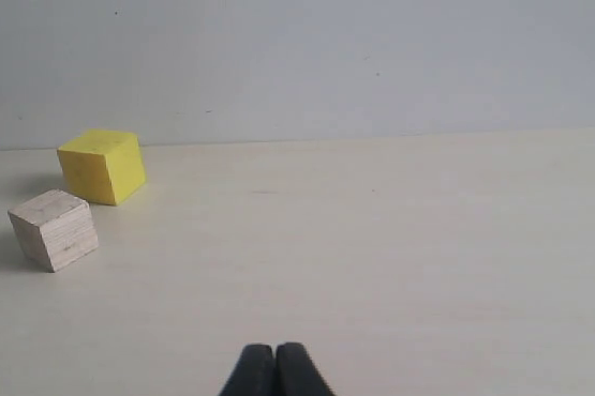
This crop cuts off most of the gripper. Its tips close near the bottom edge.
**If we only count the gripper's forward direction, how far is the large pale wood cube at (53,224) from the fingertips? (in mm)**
332 mm.

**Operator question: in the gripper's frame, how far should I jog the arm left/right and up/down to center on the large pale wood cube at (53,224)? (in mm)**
181 mm to the left, then 76 mm down.

